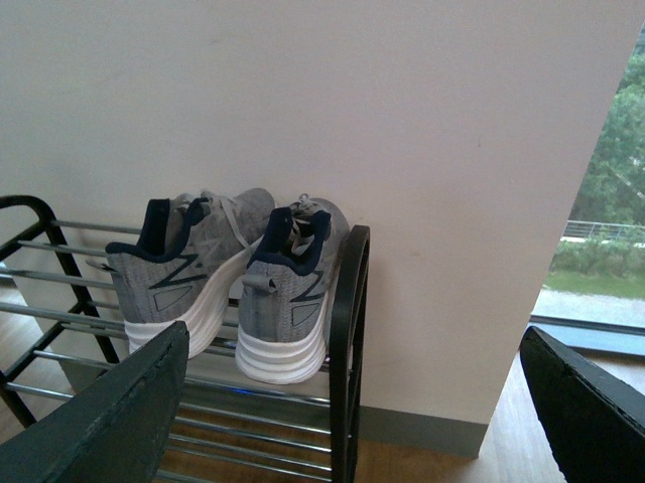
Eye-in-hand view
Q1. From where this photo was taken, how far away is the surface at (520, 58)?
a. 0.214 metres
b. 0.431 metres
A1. b

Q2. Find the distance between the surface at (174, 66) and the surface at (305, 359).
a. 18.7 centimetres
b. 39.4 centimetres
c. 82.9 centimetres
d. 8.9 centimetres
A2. b

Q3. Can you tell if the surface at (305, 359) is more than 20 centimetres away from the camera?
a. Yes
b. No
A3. a

